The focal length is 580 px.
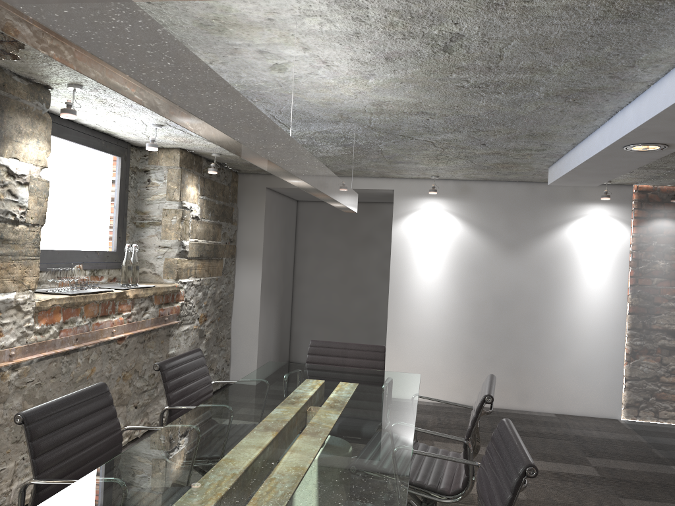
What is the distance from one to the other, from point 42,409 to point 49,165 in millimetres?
2196

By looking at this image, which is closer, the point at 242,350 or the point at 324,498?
the point at 324,498

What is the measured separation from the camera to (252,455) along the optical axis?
1899 mm

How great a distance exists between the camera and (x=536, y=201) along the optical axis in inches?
216

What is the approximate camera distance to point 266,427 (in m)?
2.20

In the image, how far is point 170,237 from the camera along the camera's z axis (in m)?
4.64

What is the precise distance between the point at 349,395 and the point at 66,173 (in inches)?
94.7

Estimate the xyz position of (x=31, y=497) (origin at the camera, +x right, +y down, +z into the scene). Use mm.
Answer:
(-933, 748, 1785)

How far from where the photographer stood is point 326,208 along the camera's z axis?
720 centimetres

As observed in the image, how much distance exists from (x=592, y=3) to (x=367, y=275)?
217 inches

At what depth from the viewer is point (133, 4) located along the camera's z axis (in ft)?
2.86

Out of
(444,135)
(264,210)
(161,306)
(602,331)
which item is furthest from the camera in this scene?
(264,210)

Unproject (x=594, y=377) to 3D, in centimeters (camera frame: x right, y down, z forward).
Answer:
(237, 115, 538)

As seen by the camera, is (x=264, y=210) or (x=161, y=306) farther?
(x=264, y=210)

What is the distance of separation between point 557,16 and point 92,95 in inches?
92.7

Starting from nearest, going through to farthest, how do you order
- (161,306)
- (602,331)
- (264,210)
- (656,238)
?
(161,306) → (656,238) → (602,331) → (264,210)

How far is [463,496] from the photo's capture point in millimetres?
2354

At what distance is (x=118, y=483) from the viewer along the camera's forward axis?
162 cm

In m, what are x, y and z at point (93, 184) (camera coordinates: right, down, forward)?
(-1.71, -0.48, 4.10)

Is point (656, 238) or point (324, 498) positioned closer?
point (324, 498)

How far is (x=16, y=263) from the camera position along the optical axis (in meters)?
2.83

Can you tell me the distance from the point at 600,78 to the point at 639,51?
0.31 metres

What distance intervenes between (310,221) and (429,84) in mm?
4717
